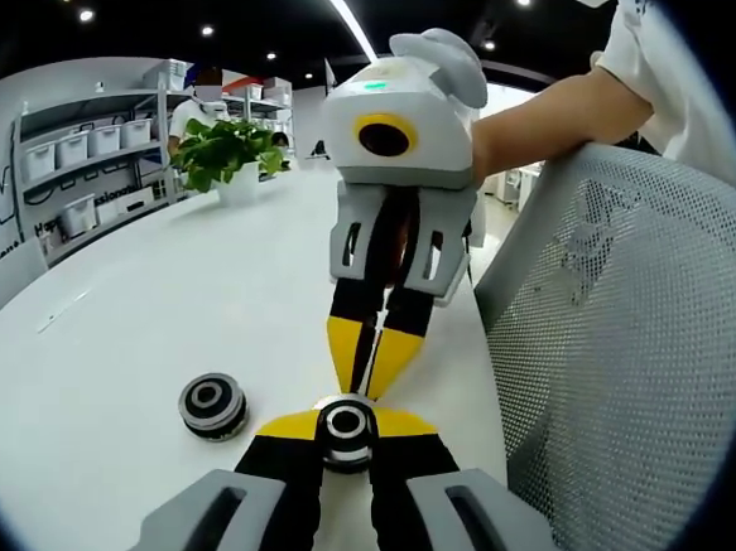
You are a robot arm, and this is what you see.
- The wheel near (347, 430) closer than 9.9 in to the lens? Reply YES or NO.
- YES.
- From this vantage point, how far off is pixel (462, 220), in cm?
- 13 cm, roughly.
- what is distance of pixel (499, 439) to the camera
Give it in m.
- Roughly 0.12 m from the viewpoint.
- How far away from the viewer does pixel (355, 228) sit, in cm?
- It's 16 cm away.
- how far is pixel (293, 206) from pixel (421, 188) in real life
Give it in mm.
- About 564 mm apart.
